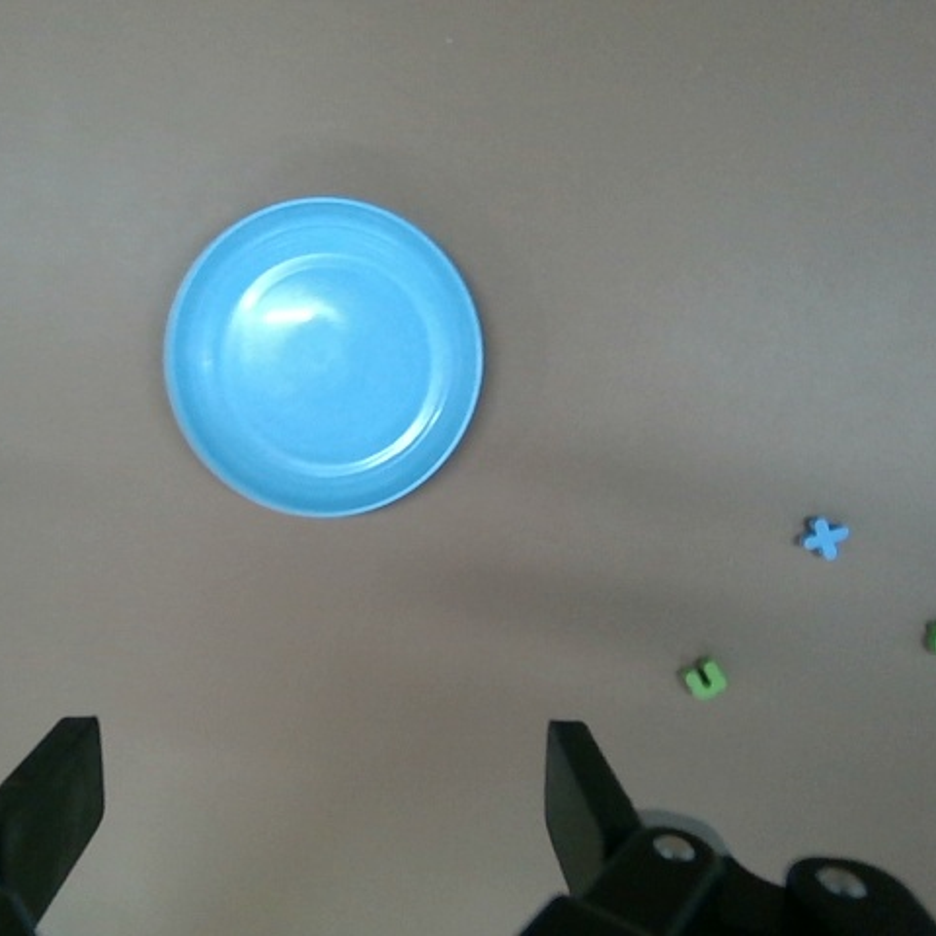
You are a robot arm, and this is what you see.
1. Say the move that gets the fingers lined up with the blue plate @ column 322, row 332.
Left: 0.022 m / up: 0.127 m
2. If the hand keeps moving straight where it points, how far until the fingertips are level with the blue plate @ column 322, row 332?
0.342 m
